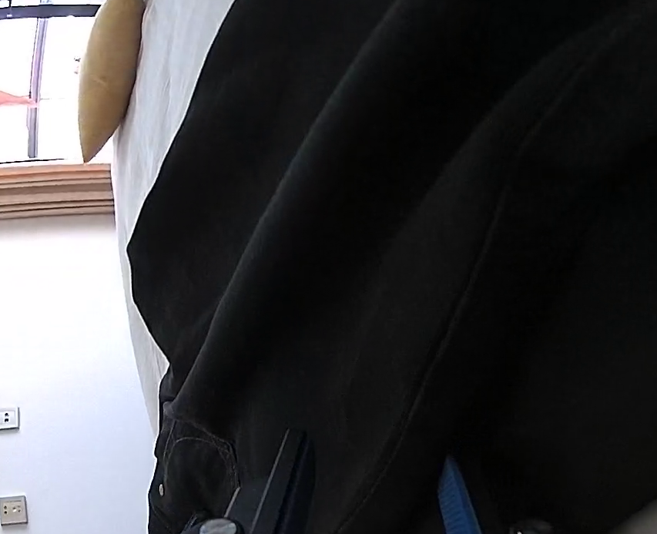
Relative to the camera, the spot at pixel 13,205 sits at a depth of 210.0 cm.
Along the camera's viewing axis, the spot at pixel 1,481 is 103.7 cm out.
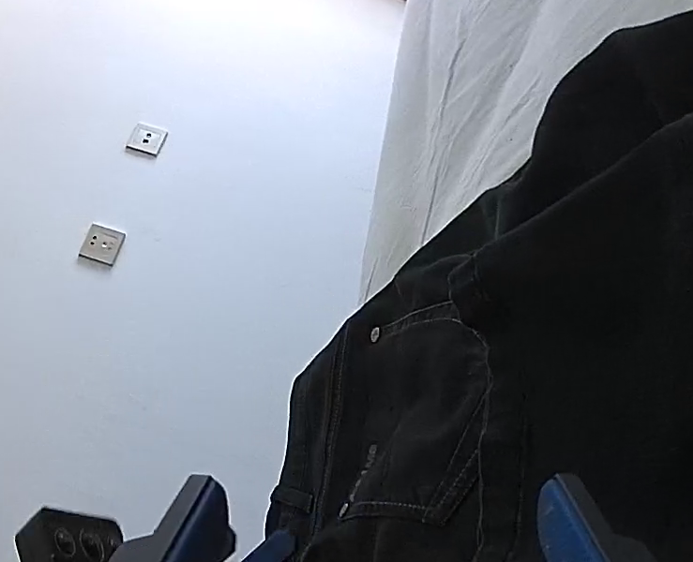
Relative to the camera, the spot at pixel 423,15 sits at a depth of 66.5 cm.
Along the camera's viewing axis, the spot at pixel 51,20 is 151.8 cm out.
